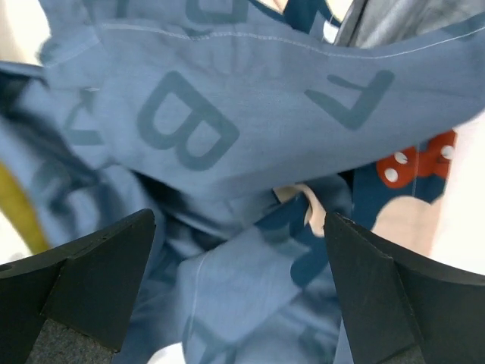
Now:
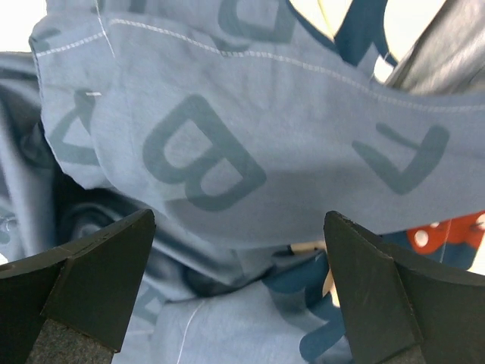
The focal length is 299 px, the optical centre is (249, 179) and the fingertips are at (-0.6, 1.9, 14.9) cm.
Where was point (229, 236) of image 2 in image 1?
[218, 190]
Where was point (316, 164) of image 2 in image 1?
[277, 114]
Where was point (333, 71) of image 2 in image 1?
[285, 38]
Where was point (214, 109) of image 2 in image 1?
[188, 81]
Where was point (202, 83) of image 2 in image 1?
[177, 61]
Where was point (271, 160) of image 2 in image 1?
[240, 116]
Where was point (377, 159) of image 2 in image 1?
[328, 103]
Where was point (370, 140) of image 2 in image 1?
[321, 88]
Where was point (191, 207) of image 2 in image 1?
[183, 169]
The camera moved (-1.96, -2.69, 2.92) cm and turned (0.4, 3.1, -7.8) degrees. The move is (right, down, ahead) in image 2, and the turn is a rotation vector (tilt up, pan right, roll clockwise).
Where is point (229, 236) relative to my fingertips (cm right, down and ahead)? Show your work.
In image 1: (218, 190)
Lens distortion: small
Without the rotation = (218, 190) rotated by (-0.4, -3.1, 7.8) degrees = (200, 187)
Shift in y = 187 - 236 = -49 px
Pixels from centre = 187 - 179 = 8 px
Depth = (focal length * move down - pixels from centre * move ahead) / shift = (299 * (-2.69) - 8 * 2.92) / (-49) = (-804.31 - 23.36) / (-49) = -827.67 / (-49) = 16.9 cm
Right of the camera = (x - centre x) * depth / focal length = (229 - 249) * 16.9 / 299 = -1.1 cm
Down from the camera = (y - centre y) * depth / focal length = (236 - 179) * 16.9 / 299 = 3.2 cm
Offset = (right, down, depth) - fingertips = (-1.1, 3.2, 16.9) - (-0.6, 1.9, 14.9) = (-0.5, 1.3, 2.0) cm
Between the fingers? no
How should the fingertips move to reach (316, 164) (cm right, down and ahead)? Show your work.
In image 1: (277, 114)
Lens distortion: small
Without the rotation = (277, 114) rotated by (-0.4, -3.1, 7.8) degrees = (269, 120)
Shift in x = 269 - 316 = -47 px
Pixels from centre = 269 - 249 = 20 px
Depth = (focal length * move right - pixels from centre * move ahead) / shift = (299 * (-1.96) - 20 * 2.92) / (-47) = (-586.04 - 58.4) / (-47) = -644.44 / (-47) = 13.7 cm
Right of the camera = (x - centre x) * depth / focal length = (316 - 249) * 13.7 / 299 = 3.1 cm
Down from the camera = (y - centre y) * depth / focal length = (164 - 179) * 13.7 / 299 = -0.7 cm
Offset = (right, down, depth) - fingertips = (3.1, -0.7, 13.7) - (-0.6, 1.9, 14.9) = (3.7, -2.6, -1.2) cm
Between the fingers? no
